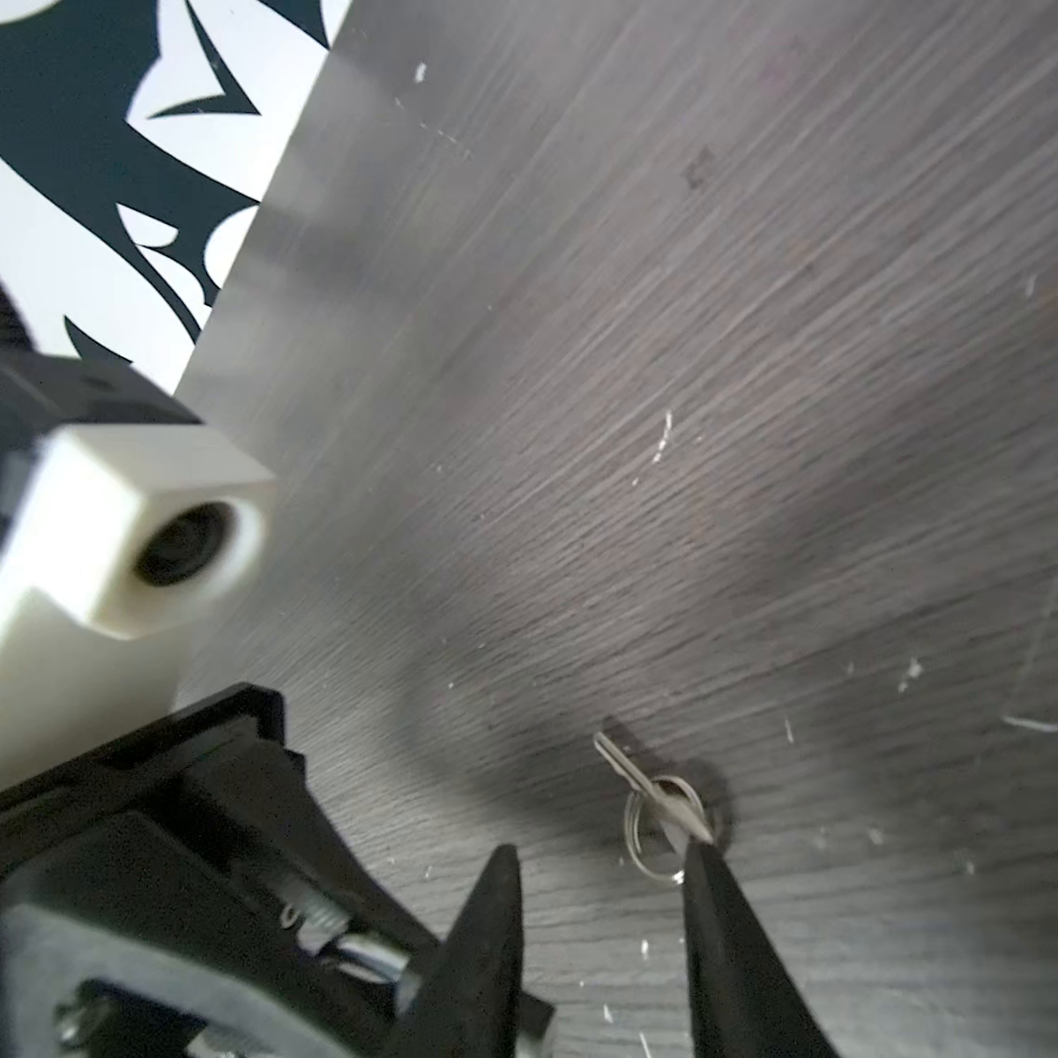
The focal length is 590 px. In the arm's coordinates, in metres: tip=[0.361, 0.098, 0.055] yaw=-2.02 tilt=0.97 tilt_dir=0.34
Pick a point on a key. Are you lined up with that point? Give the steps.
Key: pixel (670, 806)
Going straight down, the gripper lands at: (741, 819)
Offset right in the picture: about -0.018 m
Offset up in the picture: about -0.001 m
Picture right, in the arm's axes = (cos(yaw), sin(yaw)) = (cos(-2.02), sin(-2.02)) = (-0.434, -0.901)
Picture up, in the arm's axes = (-sin(yaw), cos(yaw)) = (0.901, -0.434)
Move = offset right * picture right + offset up * picture up = -0.018 * (-0.434, -0.901) + (-0.001) * (0.901, -0.434) = (0.007, 0.017) m
Target = tip + move = (0.361, 0.098) + (0.007, 0.017) = (0.368, 0.115) m
Length of the move = sqrt(0.007^2 + 0.017^2) = 0.018 m
Lined up (within 0.02 m)? 0.018 < 0.02, so yes
